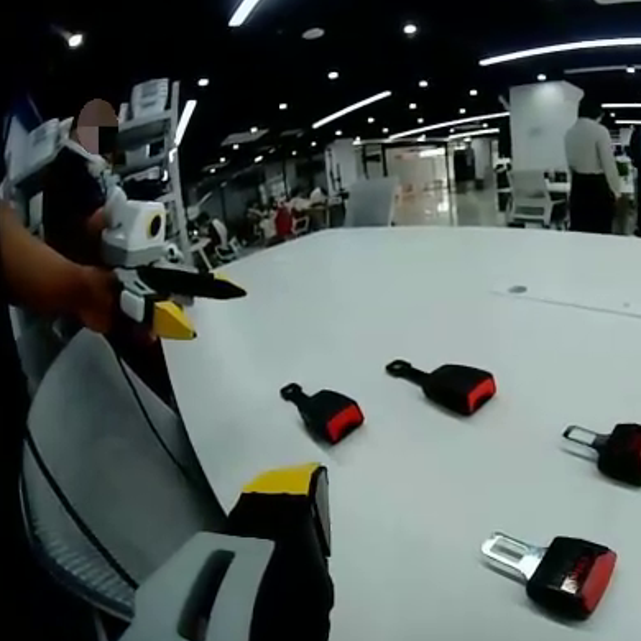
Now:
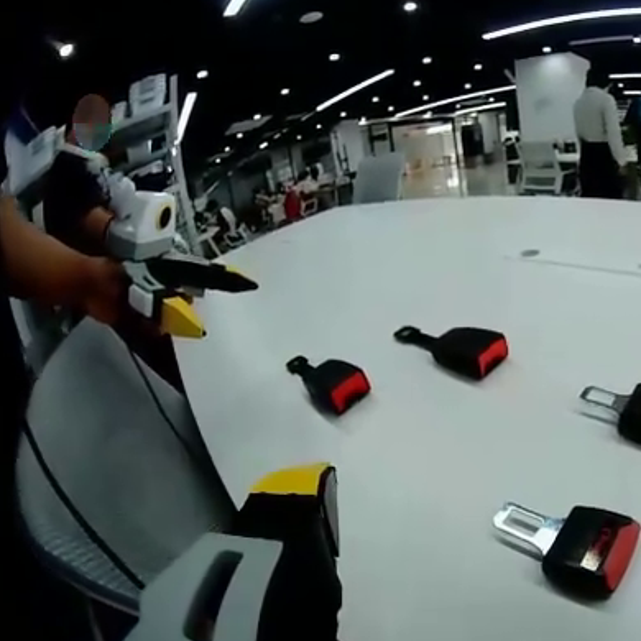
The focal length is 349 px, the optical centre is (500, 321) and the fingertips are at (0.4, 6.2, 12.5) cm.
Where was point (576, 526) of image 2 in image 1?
[556, 554]
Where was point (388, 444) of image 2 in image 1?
[381, 475]
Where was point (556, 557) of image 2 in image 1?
[539, 582]
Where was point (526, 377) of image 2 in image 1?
[512, 414]
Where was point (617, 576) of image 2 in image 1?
[594, 599]
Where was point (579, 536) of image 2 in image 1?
[559, 563]
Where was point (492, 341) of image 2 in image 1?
[481, 379]
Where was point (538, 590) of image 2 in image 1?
[521, 612]
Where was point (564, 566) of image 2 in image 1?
[546, 589]
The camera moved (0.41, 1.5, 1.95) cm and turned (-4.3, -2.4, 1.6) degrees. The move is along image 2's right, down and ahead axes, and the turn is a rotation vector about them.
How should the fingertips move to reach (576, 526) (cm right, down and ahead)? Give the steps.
In image 1: (556, 554)
Lens distortion: too large to triangulate
Depth ≈ 17.3 cm
Right of the camera ≈ 4.4 cm
Down from the camera ≈ 11.9 cm
Offset = (right, down, depth) − fingertips = (4.4, 11.9, 17.3) − (0.4, 6.2, 12.5) = (4.0, 5.7, 4.8) cm
Would closing now pinch that exact spot? no
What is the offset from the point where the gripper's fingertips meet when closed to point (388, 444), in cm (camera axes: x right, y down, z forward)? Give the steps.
In image 1: (381, 475)
Lens distortion: too large to triangulate
Depth ≈ 28.3 cm
Right of the camera ≈ -9.8 cm
Down from the camera ≈ 10.9 cm
Offset = (right, down, depth) − fingertips = (-9.8, 10.9, 28.3) − (0.4, 6.2, 12.5) = (-10.2, 4.7, 15.8) cm
Would closing now pinch that exact spot? no
